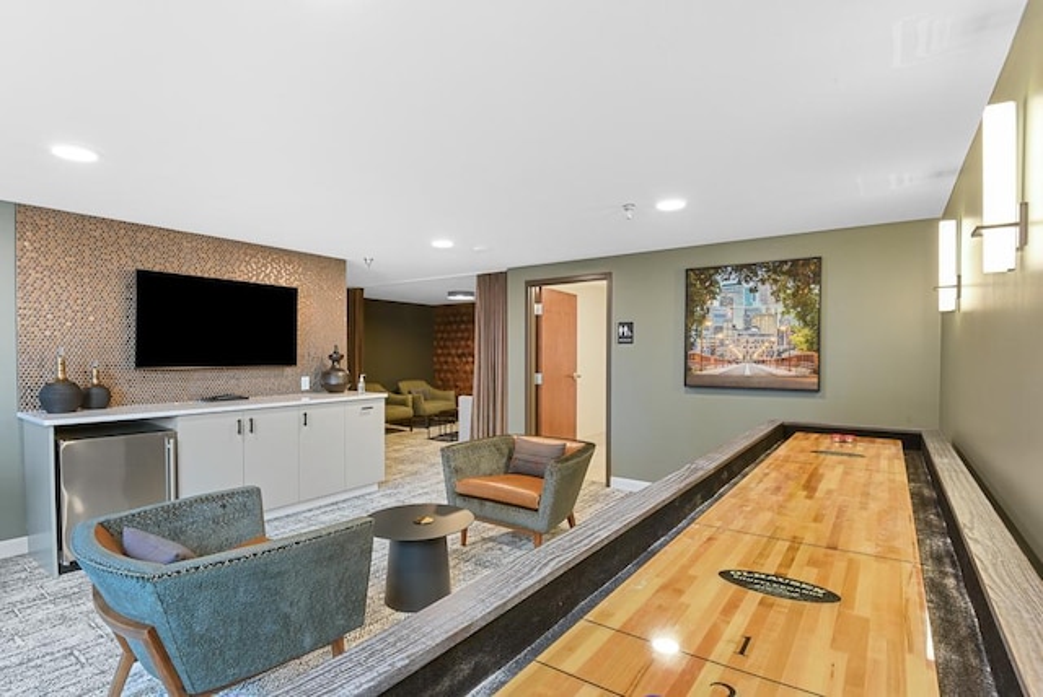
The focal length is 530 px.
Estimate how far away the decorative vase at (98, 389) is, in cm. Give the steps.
Edge pixels: (95, 361), (94, 409)
Physical size ~ 33.0 cm
Apparent size = sqrt((95 - 94)**2 + (409 - 361)**2) = 48 px
Depth = focal length * physical size / apparent size = 530 * 33.0 / 48 = 364.4 cm
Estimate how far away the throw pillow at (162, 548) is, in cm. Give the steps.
Edge pixels: (122, 534), (195, 556)
Physical size ~ 25.8 cm
Apparent size = sqrt((195 - 122)**2 + (556 - 534)**2) = 76 px
Depth = focal length * physical size / apparent size = 530 * 25.8 / 76 = 179.9 cm
